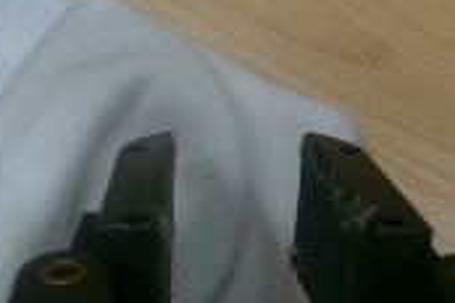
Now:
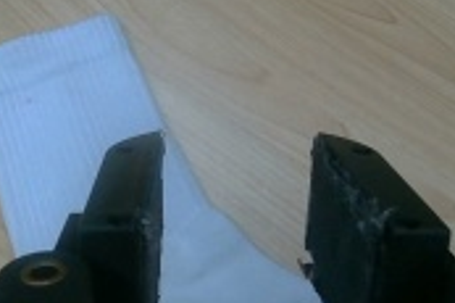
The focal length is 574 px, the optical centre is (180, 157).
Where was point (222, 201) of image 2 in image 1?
hidden
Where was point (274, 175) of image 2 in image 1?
hidden
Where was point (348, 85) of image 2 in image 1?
out of view
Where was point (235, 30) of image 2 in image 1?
out of view
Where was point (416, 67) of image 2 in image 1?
out of view
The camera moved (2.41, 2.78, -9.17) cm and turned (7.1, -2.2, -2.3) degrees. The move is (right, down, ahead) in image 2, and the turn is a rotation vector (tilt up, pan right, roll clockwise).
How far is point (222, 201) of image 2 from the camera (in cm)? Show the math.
Same point in image 1: hidden, so can't triangulate
Depth by eye ≈ 21.6 cm
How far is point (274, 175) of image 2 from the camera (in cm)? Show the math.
Same point in image 1: hidden, so can't triangulate
Depth by eye ≈ 22.1 cm
